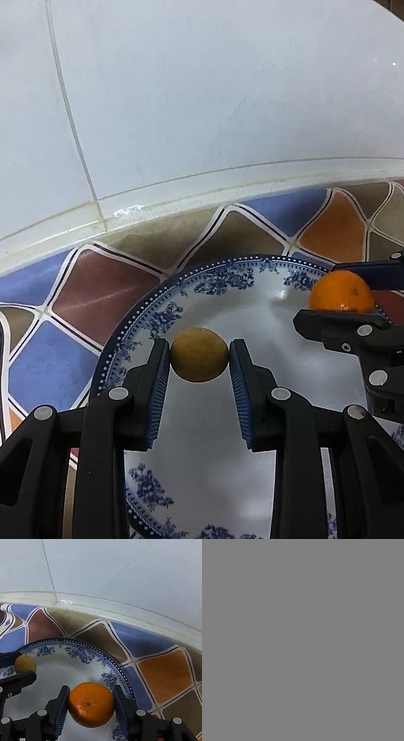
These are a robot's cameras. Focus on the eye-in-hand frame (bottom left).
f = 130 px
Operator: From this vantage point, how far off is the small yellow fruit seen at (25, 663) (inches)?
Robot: 4.9
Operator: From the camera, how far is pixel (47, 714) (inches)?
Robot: 2.7
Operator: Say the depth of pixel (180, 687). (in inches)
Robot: 5.9
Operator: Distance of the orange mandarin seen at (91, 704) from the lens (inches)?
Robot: 3.5
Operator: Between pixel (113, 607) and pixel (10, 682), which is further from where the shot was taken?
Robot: pixel (113, 607)
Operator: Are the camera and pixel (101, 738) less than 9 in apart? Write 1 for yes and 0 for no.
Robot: 1
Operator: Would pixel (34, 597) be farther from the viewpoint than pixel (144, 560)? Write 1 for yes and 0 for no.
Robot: 1
